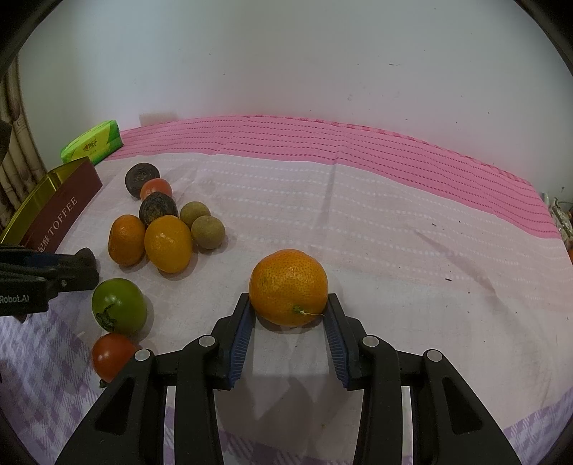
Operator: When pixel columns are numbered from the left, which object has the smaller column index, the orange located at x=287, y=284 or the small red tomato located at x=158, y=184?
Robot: the small red tomato
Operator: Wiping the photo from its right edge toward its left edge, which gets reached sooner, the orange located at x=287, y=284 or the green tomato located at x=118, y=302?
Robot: the orange
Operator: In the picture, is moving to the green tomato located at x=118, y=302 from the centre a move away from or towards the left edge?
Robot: towards
